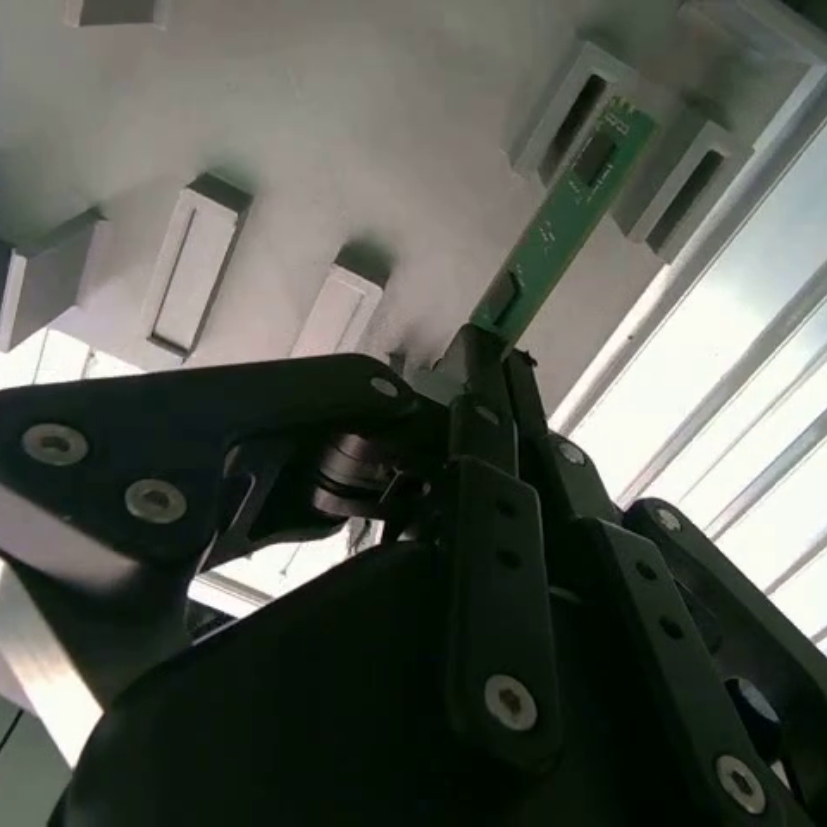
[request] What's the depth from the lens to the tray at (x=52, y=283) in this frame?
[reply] Around 0.199 m.
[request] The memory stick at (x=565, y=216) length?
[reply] close to 0.060 m
